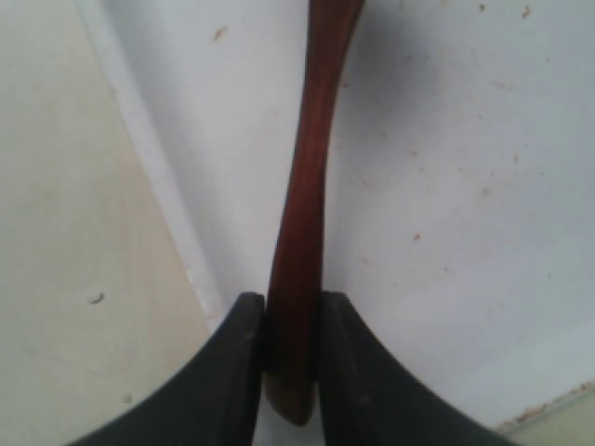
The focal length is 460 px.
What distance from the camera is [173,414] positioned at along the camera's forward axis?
6.5 cm

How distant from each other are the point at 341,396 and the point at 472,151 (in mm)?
102

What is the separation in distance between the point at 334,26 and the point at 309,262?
5.2cm

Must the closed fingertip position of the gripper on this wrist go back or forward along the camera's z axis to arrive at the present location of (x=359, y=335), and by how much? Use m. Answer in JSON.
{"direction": "back", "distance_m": 0.027}

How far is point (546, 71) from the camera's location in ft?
0.51

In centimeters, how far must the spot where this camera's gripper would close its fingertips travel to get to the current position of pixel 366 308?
4.0

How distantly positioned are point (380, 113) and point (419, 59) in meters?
0.02

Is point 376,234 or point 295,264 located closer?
point 295,264

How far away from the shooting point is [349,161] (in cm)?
14.6

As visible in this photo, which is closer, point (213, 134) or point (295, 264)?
point (295, 264)

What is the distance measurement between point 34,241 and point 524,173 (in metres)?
0.16

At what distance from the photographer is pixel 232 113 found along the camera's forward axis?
0.14m

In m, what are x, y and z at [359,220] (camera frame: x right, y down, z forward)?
(0.021, 0.005, 0.149)

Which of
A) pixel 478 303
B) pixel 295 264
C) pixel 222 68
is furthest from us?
pixel 478 303

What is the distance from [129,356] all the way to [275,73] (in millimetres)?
98

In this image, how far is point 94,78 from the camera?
0.13 meters

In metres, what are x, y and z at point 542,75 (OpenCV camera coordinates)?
(0.083, -0.043, 0.155)

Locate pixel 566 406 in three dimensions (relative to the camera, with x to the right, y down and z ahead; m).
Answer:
(0.100, 0.075, 0.171)

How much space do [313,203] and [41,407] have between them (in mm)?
108

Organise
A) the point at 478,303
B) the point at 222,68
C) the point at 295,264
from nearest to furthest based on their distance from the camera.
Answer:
the point at 295,264 < the point at 222,68 < the point at 478,303

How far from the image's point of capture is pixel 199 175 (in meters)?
0.14

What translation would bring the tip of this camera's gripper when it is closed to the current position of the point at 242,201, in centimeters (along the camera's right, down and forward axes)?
(-1.6, -3.3, 2.2)

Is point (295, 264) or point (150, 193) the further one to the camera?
point (150, 193)

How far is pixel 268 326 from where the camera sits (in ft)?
0.35

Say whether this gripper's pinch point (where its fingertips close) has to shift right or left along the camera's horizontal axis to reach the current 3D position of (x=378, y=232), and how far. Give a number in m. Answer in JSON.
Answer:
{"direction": "right", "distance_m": 0.028}

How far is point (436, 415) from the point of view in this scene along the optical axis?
6.7 cm

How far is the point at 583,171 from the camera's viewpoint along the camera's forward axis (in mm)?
161
